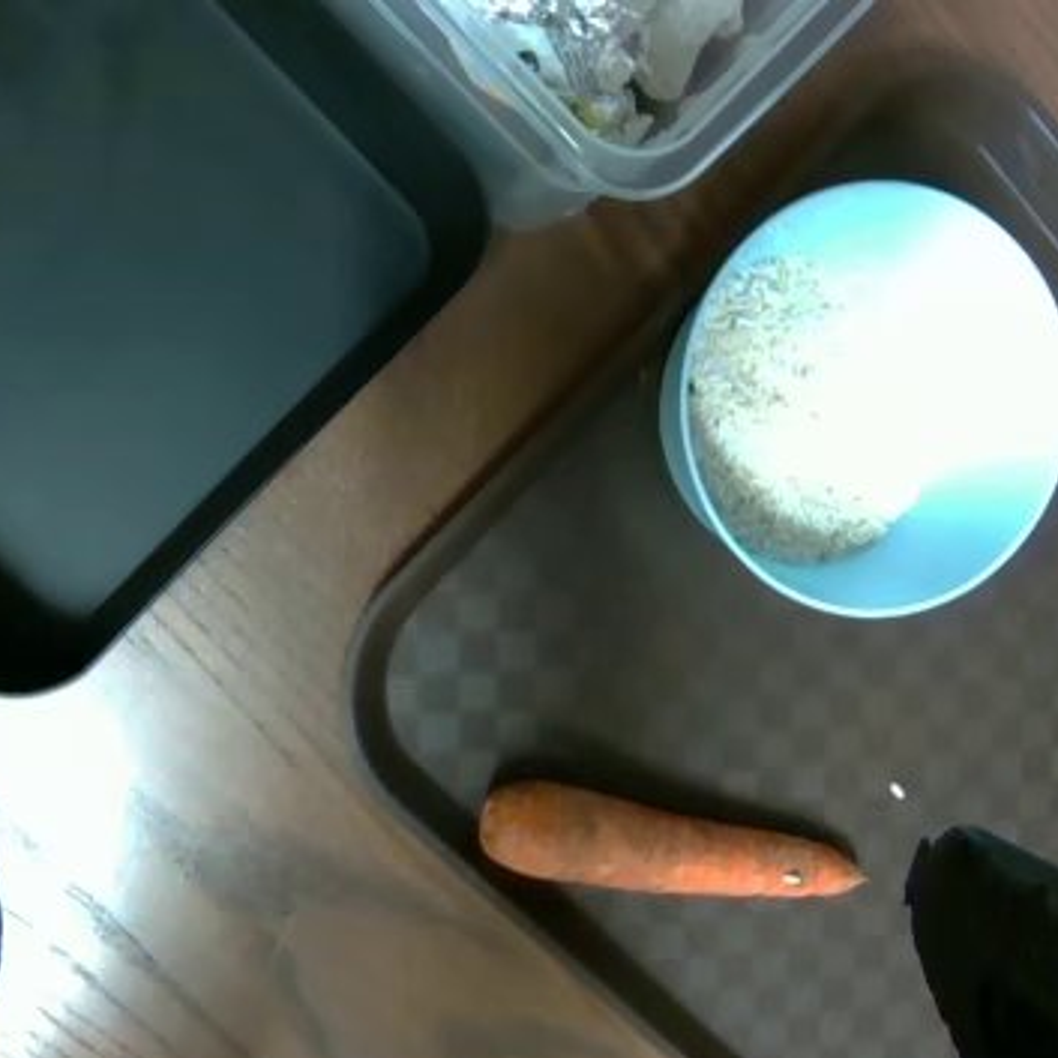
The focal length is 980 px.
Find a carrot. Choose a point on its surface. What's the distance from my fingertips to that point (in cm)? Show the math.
Where the fingertips would meet: pixel (437, 886), depth ≈ 9.5 cm
Carrot: pixel (564, 834), depth ≈ 28.0 cm
Forward = object depth - fingertip depth = 28.0 - 9.5 = 18.5 cm
Right of the fingertips ≈ 3.5 cm
Down from the fingertips ≈ 5.1 cm
Distance = √(forward² + right² + down²) = √(18.5² + 3.5² + 5.1²) = 19.5 cm
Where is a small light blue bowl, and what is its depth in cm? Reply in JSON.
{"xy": [942, 274], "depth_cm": 28.6}
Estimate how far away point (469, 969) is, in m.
0.31
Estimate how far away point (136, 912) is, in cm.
29.3
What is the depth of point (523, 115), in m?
0.22
